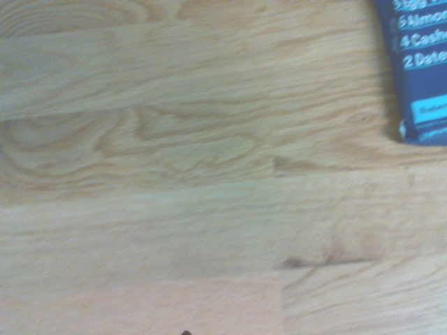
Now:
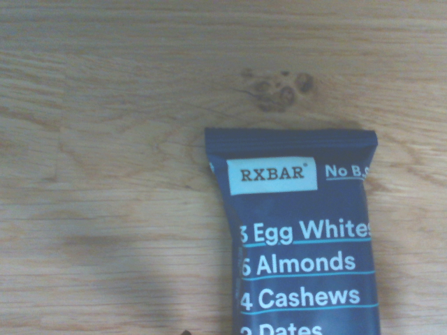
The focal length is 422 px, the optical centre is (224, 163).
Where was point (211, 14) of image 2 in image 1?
out of view
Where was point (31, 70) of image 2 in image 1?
out of view
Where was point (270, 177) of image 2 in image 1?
out of view
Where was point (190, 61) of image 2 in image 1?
out of view
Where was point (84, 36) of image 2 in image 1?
out of view
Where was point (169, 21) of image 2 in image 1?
out of view
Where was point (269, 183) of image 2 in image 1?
out of view
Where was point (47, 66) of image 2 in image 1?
out of view
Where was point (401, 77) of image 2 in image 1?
out of view
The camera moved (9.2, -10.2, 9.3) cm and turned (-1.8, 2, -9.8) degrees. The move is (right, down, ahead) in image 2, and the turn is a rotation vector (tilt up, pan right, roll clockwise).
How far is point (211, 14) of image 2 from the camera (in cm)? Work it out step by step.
Same point in image 1: out of view, so can't triangulate
Depth: about 17.7 cm
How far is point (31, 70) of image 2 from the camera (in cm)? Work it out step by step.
Same point in image 1: out of view, so can't triangulate
Depth: about 17.2 cm
